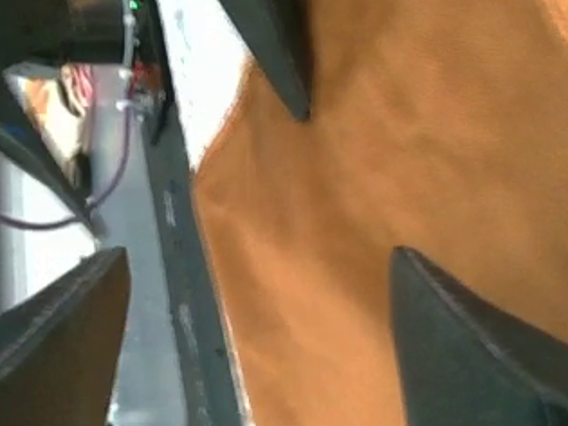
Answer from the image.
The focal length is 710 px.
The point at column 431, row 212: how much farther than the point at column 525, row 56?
0.038m
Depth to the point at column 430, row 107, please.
0.197m
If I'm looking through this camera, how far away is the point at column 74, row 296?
0.112m
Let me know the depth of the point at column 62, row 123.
0.998m
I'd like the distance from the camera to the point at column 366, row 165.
0.232m
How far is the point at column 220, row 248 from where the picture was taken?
0.351m
